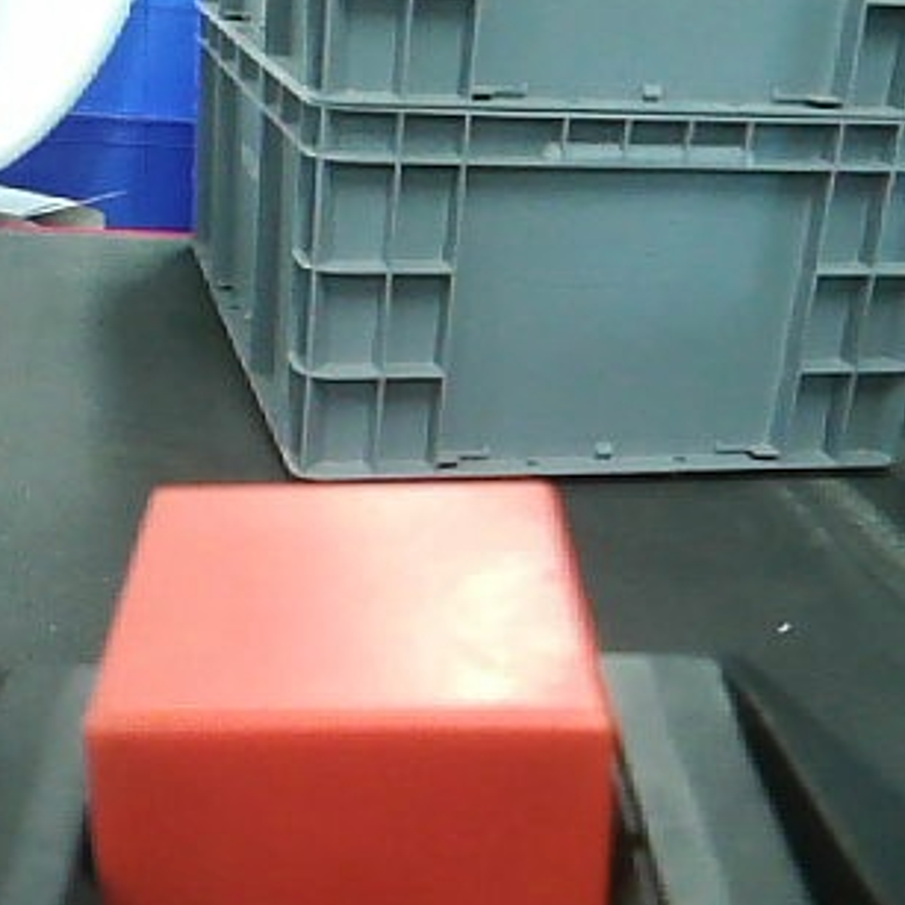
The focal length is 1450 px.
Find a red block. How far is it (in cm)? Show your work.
Location: (355, 735)
Edges: (92, 800), (608, 800)
Size in the image = 608 - 92 = 516 px
Actual size ≈ 3.1 cm
Distance = focal length * actual size / size in the image = 1450 * 3.1 / 516 = 8.7 cm
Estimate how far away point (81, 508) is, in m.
0.814
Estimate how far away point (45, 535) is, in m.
0.780
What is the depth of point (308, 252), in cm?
82.4
